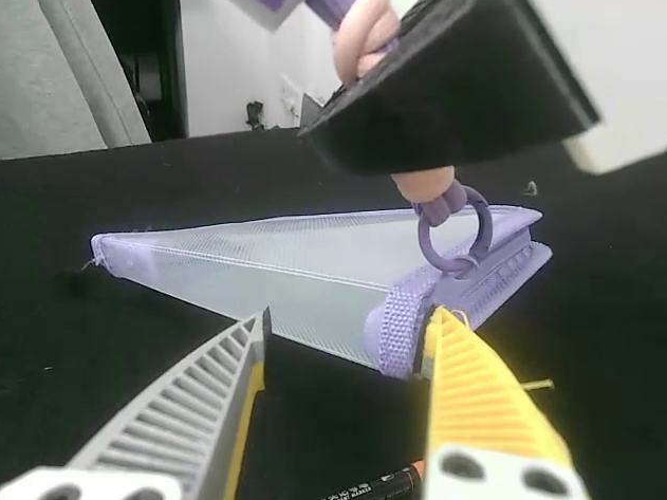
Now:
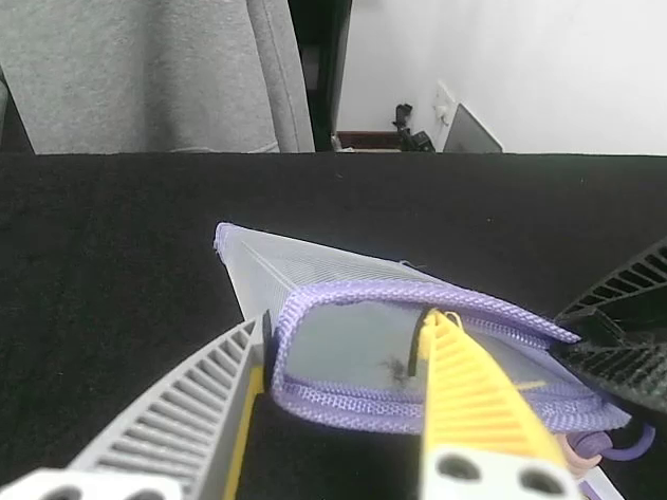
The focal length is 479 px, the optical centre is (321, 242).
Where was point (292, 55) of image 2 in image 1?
[107, 55]
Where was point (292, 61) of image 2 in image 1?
[108, 62]
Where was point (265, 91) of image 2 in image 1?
[81, 94]
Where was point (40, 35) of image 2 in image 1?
out of view
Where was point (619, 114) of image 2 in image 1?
hidden
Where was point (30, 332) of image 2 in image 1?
out of view
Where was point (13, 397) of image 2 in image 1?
out of view
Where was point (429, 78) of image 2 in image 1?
[272, 74]
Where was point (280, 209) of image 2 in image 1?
[99, 206]
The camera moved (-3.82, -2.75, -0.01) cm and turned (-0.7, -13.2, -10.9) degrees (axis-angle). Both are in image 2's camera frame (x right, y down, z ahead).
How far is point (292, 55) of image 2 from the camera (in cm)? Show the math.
In image 1: (107, 55)
Lens distortion: small
Without the rotation = (107, 55) rotated by (0.7, 13.2, 10.9) degrees = (264, 35)
Parallax in x = 264 − 292 = -28 px
Pixels from centre = 264 − 321 = -57 px
Depth = (focal length × move right − pixels from centre × move ahead) ÷ parallax = (479 × (-3.82) − (-57) × (-0.01)) ÷ (-28) = (-1829.78 − 0.57) ÷ (-28) = -1830.35 ÷ (-28) = 65.4 cm
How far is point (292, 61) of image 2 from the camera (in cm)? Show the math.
In image 1: (108, 62)
Lens distortion: small
Without the rotation = (108, 62) rotated by (0.7, 13.2, 10.9) degrees = (264, 42)
Parallax in x = 264 − 292 = -28 px
Pixels from centre = 264 − 321 = -57 px
Depth = (focal length × move right − pixels from centre × move ahead) ÷ parallax = (479 × (-3.82) − (-57) × (-0.01)) ÷ (-28) = (-1829.78 − 0.57) ÷ (-28) = -1830.35 ÷ (-28) = 65.4 cm
